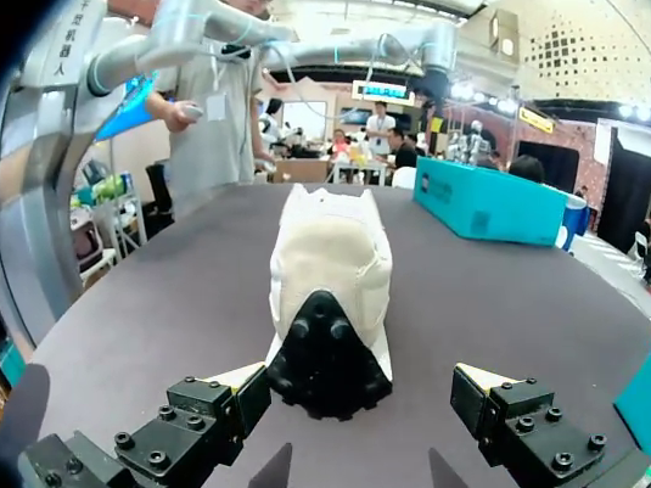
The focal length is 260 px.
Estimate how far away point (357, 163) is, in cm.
252.1
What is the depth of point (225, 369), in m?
0.171
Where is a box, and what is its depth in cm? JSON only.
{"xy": [483, 203], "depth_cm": 45.1}
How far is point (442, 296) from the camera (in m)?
0.290
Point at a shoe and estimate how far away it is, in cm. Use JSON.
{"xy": [332, 261], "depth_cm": 13.0}
